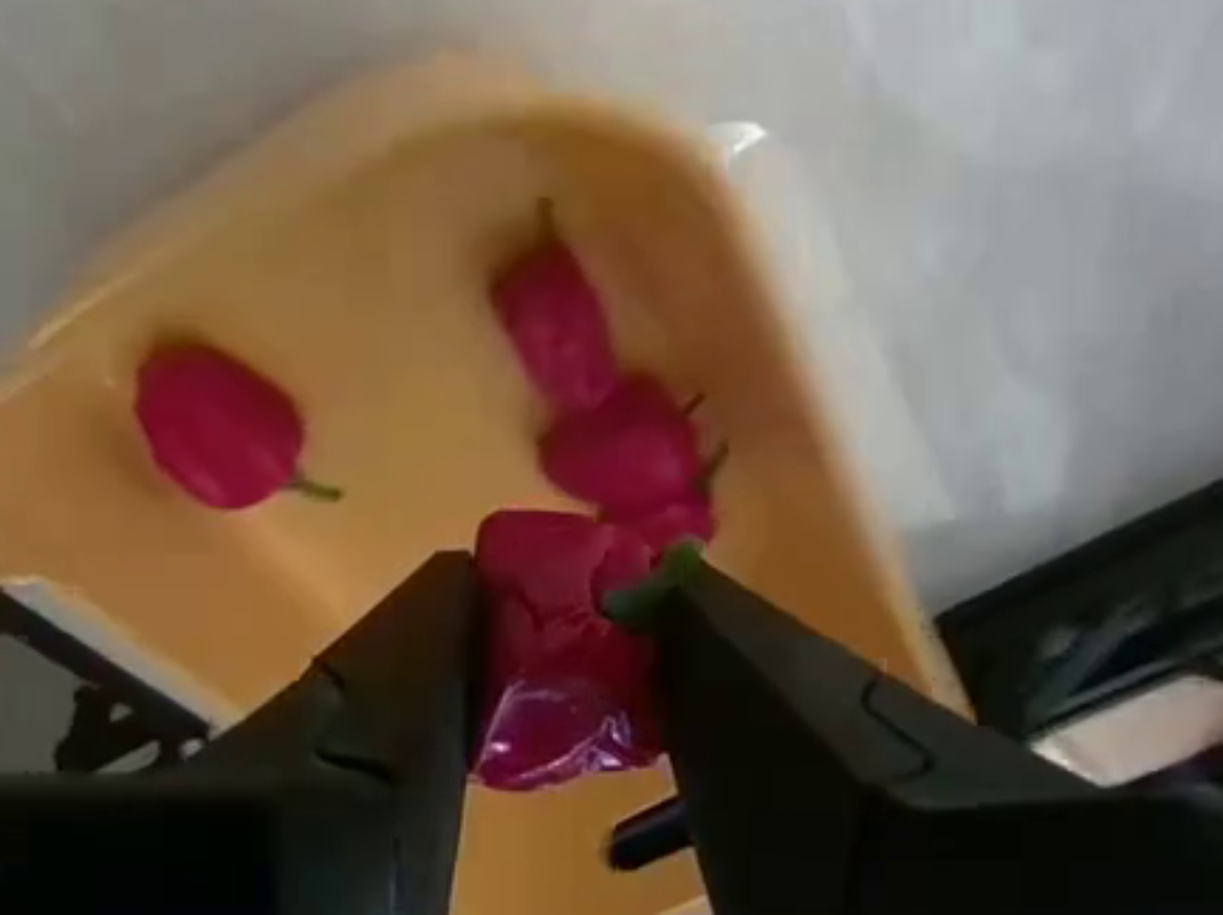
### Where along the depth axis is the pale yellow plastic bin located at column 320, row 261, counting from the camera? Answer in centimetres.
Close to 20.2 cm.

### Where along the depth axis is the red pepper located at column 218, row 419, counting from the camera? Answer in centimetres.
Close to 20.0 cm.

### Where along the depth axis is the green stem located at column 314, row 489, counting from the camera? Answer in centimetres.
Close to 23.8 cm.

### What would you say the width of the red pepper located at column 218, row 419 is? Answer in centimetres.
It's about 3.2 cm across.

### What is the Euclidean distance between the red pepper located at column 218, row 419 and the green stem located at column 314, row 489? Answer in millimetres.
roughly 45 mm

